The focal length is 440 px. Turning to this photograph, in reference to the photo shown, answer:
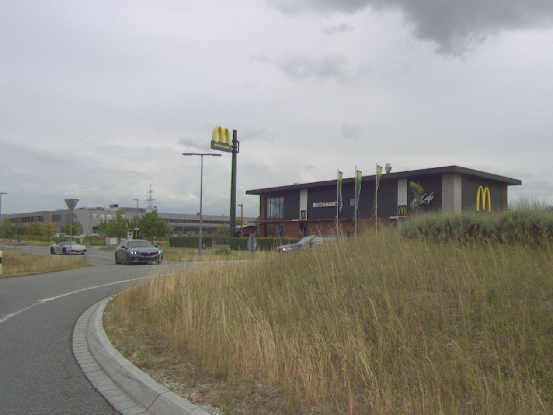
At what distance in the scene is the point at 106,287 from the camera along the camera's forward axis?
12630mm

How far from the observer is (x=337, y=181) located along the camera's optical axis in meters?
55.2

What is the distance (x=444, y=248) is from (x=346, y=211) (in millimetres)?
51459

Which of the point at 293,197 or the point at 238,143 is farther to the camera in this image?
the point at 238,143

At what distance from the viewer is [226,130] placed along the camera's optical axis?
77.6 m

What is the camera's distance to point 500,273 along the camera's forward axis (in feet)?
21.0

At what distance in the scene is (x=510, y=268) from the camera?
6.41 meters

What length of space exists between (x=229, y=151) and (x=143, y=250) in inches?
2076

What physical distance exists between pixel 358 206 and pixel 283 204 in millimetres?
20096

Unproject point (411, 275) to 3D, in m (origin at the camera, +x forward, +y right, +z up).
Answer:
(6.54, 2.08, -1.02)

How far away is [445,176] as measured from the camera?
4767 cm

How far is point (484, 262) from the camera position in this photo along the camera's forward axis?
6736mm

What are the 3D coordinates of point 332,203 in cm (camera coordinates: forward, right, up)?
(6202, 821, 53)

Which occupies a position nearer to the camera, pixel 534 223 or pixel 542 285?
pixel 542 285

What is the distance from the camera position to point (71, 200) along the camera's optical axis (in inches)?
994

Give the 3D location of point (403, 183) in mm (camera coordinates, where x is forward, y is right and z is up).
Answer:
(52282, 15696, 2866)

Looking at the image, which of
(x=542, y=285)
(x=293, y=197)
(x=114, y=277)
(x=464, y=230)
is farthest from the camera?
(x=293, y=197)

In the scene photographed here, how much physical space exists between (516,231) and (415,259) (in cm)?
286

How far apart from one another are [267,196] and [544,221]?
6707cm

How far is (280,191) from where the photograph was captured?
2746 inches

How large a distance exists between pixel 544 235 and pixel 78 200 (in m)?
23.5

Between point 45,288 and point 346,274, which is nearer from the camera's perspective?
point 346,274

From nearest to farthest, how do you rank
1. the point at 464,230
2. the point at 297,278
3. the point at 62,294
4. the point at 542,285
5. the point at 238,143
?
the point at 542,285
the point at 297,278
the point at 464,230
the point at 62,294
the point at 238,143
